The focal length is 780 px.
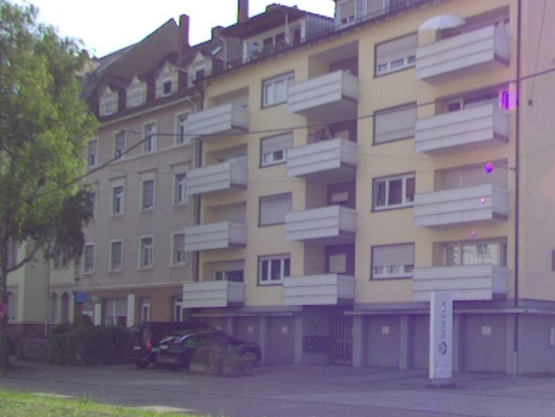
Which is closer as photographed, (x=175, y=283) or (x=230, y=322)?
(x=230, y=322)

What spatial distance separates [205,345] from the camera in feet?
103

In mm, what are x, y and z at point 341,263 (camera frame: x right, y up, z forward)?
(2939, -2415, 36013)

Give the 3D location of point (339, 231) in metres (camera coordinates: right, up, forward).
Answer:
(2.61, -0.90, 32.96)

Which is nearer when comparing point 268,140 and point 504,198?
point 504,198

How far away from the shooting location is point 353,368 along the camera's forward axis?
3252 centimetres

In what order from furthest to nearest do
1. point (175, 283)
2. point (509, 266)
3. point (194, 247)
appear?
point (175, 283) → point (194, 247) → point (509, 266)

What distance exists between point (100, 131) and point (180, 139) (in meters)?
7.73

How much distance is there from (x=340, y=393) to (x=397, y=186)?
1435cm

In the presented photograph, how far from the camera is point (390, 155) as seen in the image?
32.5m

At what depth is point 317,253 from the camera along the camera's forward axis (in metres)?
36.6

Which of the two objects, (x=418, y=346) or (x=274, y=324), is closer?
(x=418, y=346)

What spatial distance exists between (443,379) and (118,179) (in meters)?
30.6

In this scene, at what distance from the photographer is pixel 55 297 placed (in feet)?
178

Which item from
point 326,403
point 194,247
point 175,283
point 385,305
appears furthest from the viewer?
point 175,283

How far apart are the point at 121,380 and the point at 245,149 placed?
1440cm

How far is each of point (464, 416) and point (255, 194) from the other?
79.6 feet

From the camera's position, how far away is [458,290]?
27430 mm

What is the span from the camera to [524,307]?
2658cm

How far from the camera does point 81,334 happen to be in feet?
126

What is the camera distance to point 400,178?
31965 millimetres

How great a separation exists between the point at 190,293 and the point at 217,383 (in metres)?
13.3

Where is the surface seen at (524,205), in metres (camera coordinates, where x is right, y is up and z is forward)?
(8.77, 0.20, 26.94)
